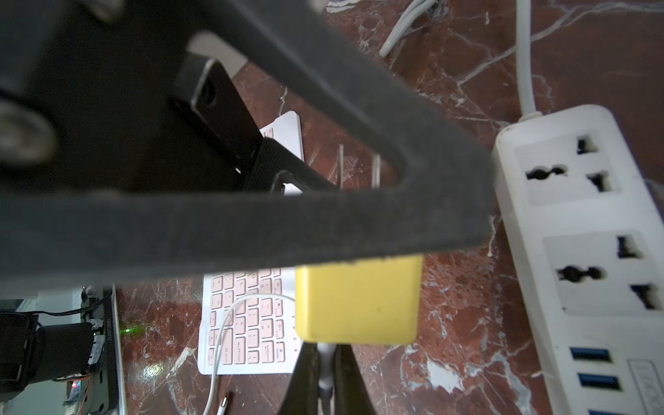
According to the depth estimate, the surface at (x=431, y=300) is sixteen centimetres from the camera.
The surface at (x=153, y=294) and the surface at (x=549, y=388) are forty-one centimetres apart.
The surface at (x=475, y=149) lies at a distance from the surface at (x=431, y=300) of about fifteen centimetres.
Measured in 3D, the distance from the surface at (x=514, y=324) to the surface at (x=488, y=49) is nineteen centimetres.
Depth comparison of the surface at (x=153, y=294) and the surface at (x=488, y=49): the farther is the surface at (x=153, y=294).
